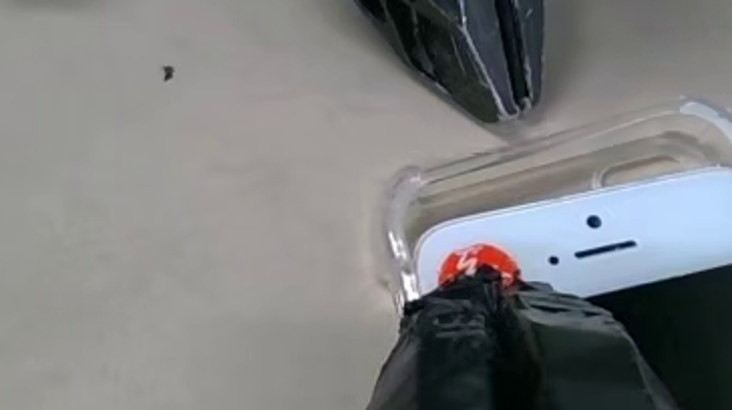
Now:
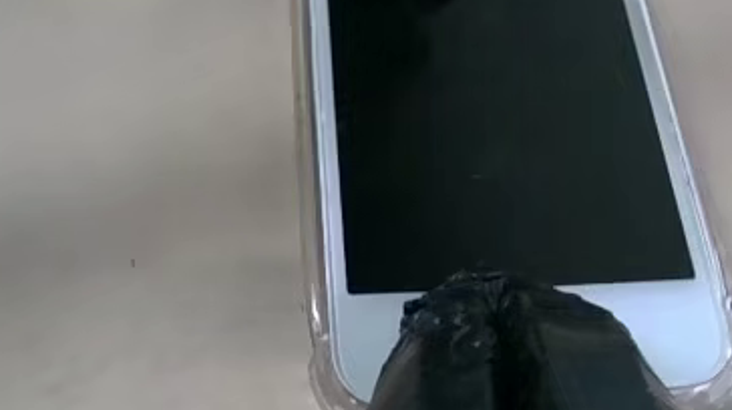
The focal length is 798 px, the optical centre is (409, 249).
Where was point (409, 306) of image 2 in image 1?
on the gripper
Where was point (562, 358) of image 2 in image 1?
on the gripper
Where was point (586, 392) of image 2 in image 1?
on the gripper
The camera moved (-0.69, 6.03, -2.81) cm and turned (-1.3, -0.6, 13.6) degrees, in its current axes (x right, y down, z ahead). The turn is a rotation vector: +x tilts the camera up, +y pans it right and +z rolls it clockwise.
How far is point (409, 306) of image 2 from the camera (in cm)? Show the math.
Match in image 1: it moves with the camera, so can't triangulate
Depth by eye ≈ 9.5 cm
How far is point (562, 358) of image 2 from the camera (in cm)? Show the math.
Match in image 1: it moves with the camera, so can't triangulate
Depth by eye ≈ 7.3 cm
